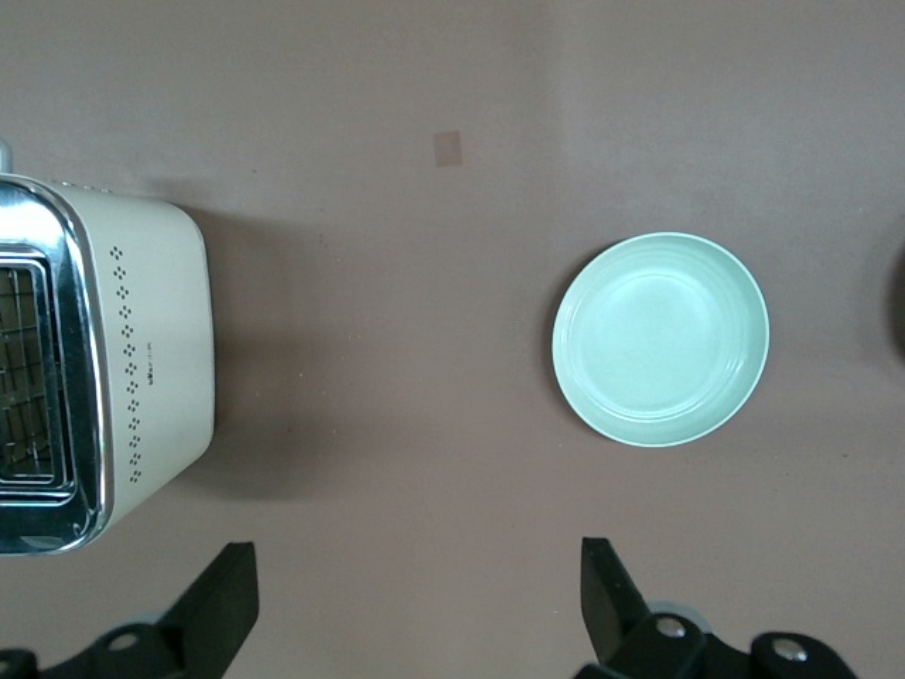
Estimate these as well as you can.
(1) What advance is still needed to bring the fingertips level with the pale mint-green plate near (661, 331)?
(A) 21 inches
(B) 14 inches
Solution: (B) 14 inches
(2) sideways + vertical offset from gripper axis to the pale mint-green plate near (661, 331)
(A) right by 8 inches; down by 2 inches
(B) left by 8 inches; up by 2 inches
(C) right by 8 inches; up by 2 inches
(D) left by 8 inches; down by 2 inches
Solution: (C) right by 8 inches; up by 2 inches
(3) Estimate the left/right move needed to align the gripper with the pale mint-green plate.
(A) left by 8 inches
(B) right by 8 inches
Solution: (B) right by 8 inches
